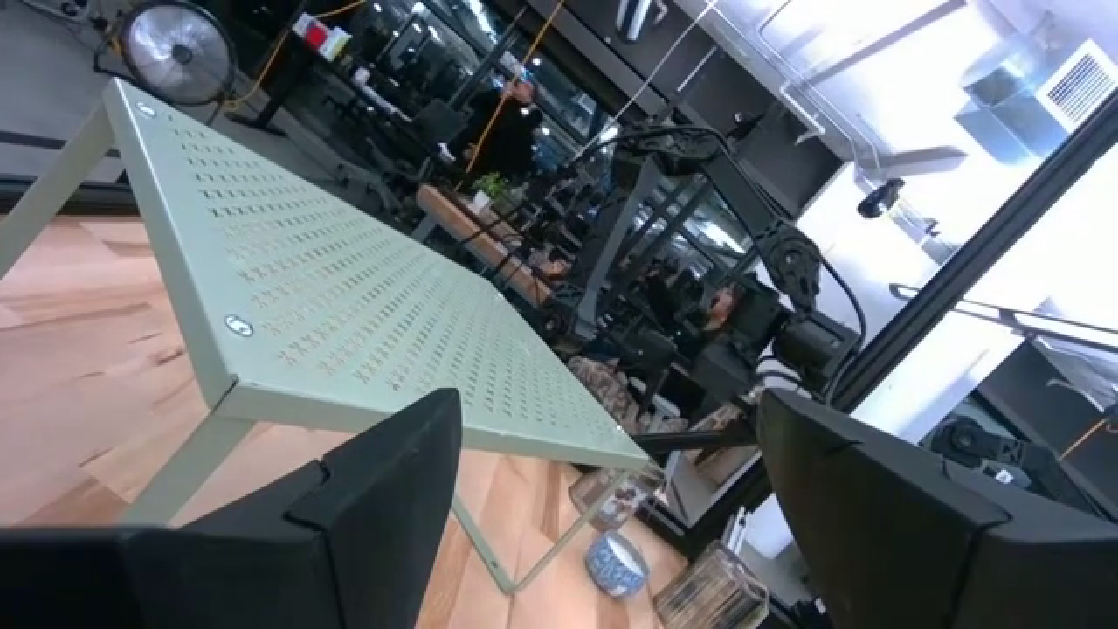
Question: How far should the jaws open to grab the blue patterned holder (inches)? Round it.
Answer: 3 inches.

